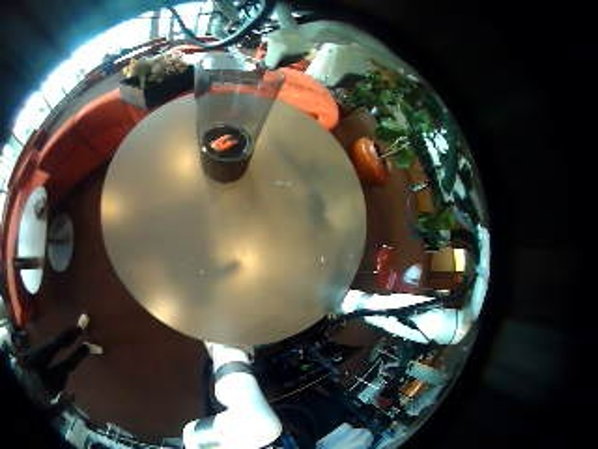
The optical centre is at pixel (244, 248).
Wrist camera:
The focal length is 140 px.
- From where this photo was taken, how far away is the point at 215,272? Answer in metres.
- 0.31 metres
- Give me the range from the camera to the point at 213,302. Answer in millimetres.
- 311 millimetres
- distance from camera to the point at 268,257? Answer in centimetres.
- 34 centimetres
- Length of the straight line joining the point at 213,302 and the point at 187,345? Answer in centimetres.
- 103 centimetres
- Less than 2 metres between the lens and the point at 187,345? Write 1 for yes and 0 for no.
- 1
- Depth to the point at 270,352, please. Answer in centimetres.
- 41 centimetres
